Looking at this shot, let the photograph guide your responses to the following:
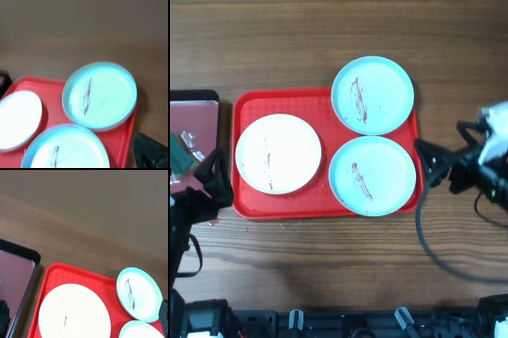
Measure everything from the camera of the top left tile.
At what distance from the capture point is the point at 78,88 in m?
0.43

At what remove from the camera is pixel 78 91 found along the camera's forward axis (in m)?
0.42

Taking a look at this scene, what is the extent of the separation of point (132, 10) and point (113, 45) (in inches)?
4.65

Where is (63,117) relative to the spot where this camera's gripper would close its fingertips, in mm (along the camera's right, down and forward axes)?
(-39, 55, 303)

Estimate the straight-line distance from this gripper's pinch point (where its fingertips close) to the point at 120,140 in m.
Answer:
0.27

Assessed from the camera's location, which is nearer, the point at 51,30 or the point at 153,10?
the point at 153,10

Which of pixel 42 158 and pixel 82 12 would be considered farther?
pixel 82 12

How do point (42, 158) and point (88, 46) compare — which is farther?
point (88, 46)

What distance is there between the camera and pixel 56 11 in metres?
0.56

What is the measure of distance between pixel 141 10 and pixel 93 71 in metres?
0.23

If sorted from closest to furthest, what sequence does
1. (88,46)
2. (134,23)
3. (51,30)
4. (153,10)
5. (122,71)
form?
(122,71) → (153,10) → (134,23) → (88,46) → (51,30)

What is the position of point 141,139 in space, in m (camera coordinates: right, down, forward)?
(0.032, 0.031, 0.092)

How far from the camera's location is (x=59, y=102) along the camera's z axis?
0.43 m

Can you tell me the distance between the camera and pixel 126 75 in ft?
1.29

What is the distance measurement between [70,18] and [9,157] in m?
0.50

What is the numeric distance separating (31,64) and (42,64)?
51mm

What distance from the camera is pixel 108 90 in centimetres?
40.1

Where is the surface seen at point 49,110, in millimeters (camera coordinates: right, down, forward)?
(-100, 75, 423)

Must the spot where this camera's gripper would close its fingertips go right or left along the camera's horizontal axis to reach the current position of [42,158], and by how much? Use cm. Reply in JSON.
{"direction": "left", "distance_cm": 7.9}

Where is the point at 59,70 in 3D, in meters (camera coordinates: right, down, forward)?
(-0.088, -0.049, 0.530)

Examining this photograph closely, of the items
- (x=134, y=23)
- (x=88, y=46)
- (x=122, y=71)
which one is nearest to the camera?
(x=122, y=71)

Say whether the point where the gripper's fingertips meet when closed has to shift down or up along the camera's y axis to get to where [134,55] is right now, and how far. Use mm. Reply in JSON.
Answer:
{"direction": "up", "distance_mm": 121}

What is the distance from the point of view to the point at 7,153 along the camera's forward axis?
1.191ft

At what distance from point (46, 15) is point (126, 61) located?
0.36 metres

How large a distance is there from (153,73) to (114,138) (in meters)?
0.21

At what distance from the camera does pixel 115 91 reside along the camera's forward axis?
39.4 centimetres

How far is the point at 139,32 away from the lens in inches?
20.68
